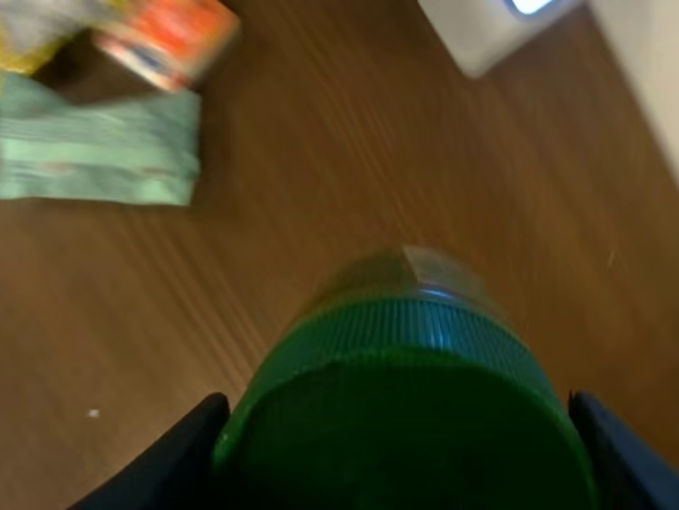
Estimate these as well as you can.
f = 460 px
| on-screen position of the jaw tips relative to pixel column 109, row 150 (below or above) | below |
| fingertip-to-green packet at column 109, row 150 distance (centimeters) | 28.1 |
